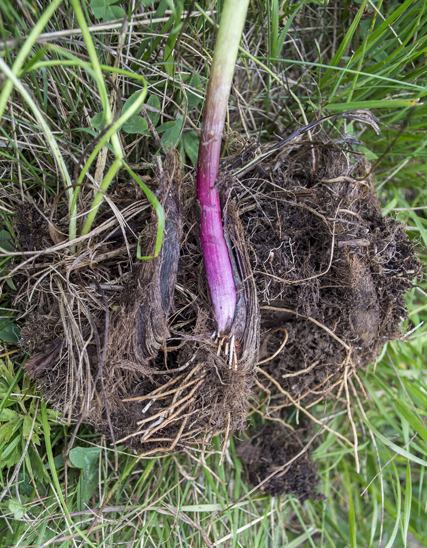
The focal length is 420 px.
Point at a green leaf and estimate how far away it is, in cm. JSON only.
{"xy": [86, 472], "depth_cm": 22.8}
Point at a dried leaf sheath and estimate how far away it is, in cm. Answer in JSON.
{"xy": [151, 280], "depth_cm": 18.6}
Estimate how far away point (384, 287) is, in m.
0.218
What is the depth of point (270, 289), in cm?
20.7
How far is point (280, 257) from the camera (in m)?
0.205
